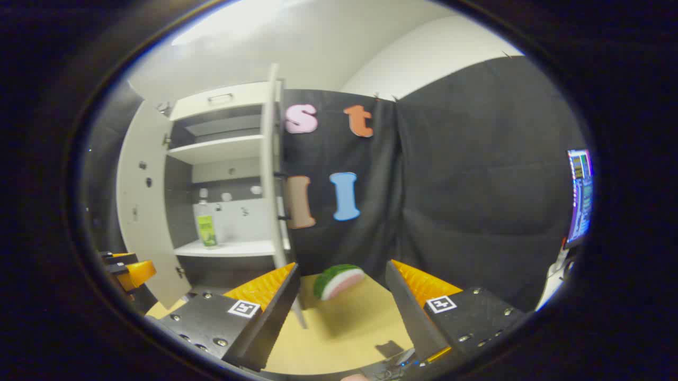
What's the spatial distance between the toy watermelon slice near 339,280 and point 383,308? Answer: about 25.8 cm
Compute the depth of the toy watermelon slice near 339,280 in camera coordinates. Answer: about 69.3 cm
What's the depth of point 307,106 in this frame? Answer: about 91.6 cm
By how much does the camera's distance to point 355,113 exceed its distance to point 446,252? Answer: about 23.3 cm
Can you tell how far point 255,76 is from the camera? Answer: about 156.3 cm
Can you estimate how far point 322,248 is from point 355,113? Answer: about 101.0 cm
